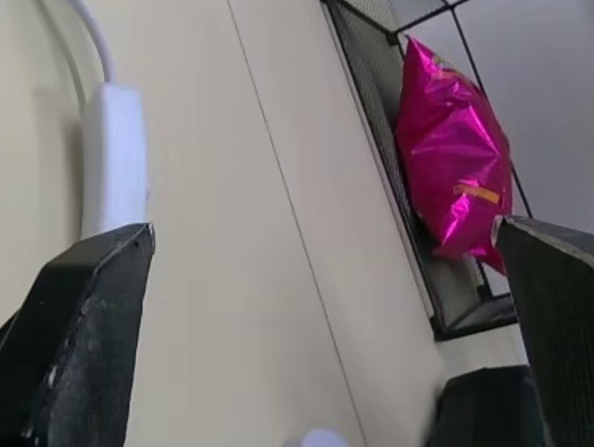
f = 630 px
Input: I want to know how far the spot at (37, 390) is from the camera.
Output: approximately 6.1 centimetres
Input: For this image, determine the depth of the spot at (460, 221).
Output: approximately 51.8 centimetres
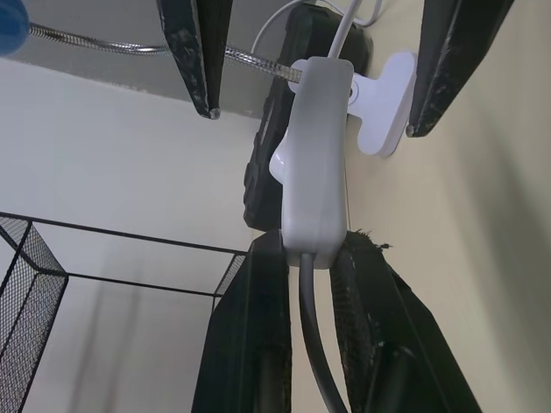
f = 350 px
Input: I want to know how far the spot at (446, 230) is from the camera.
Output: approximately 18.9 centimetres
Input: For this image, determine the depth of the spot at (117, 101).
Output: approximately 84.7 centimetres
